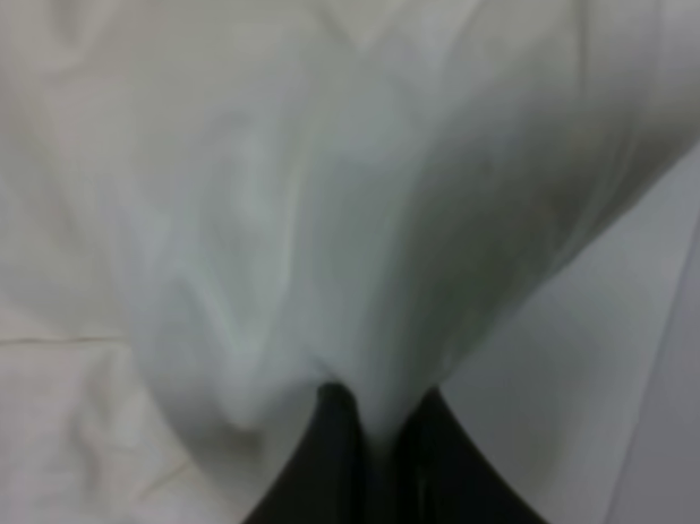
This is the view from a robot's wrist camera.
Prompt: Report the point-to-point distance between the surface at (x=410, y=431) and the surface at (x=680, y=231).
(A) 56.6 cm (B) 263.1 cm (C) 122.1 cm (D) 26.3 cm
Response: (D)

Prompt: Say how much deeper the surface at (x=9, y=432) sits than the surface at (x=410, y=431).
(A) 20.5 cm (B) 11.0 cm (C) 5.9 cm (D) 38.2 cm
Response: (B)

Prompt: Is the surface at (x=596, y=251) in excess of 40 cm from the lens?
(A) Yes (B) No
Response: (B)

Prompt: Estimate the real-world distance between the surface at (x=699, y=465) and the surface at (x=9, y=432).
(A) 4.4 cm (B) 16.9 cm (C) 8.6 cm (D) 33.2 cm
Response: (D)

